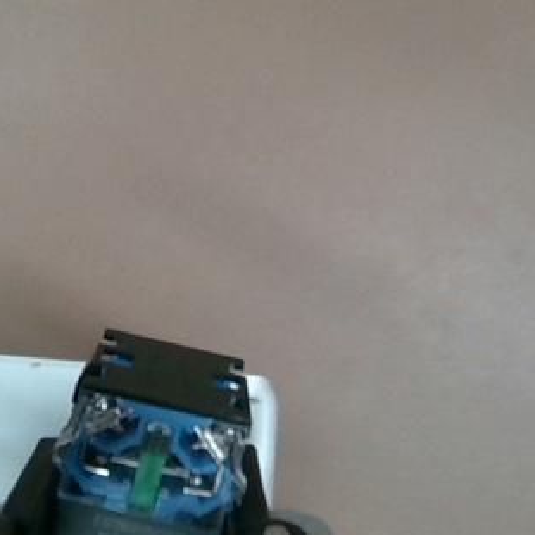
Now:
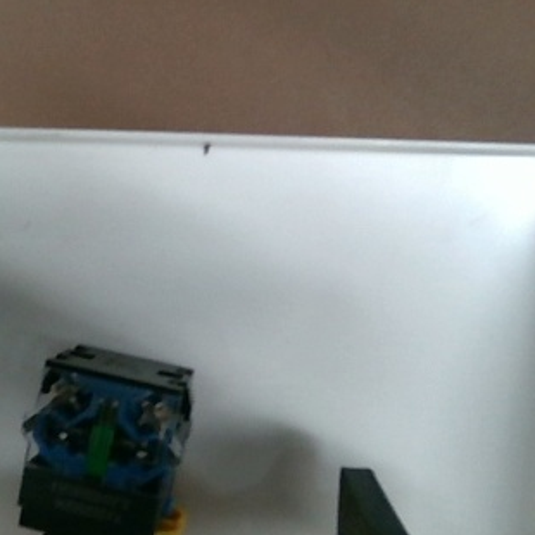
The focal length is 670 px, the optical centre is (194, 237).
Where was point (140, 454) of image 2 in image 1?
moved
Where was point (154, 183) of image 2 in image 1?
[6, 386]
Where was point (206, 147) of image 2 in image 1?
[38, 364]
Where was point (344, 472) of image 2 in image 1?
on the gripper
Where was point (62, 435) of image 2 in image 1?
moved
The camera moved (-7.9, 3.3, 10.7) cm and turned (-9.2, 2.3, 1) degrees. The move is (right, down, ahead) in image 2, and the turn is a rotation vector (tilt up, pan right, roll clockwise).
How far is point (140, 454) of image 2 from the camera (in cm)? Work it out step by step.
Same point in image 1: it moved, so can't triangulate
Estimated depth ≈ 15.3 cm
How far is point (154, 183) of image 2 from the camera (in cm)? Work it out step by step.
Same point in image 1: (6, 386)
Lens distortion: small
Without the rotation = (6, 386) rotated by (9.2, -2.3, -1) degrees = (-17, 281)
Shift in x = -17 - 154 = -171 px
Pixels from centre = -17 - 194 = -211 px
Depth = (focal length · move right - pixels from centre · move ahead) / shift = (670 · (-7.9) - (-211) · 10.7) / (-171) = (-5293 - (-2257.7)) / (-171) = -3035.3 / (-171) = 17.8 cm
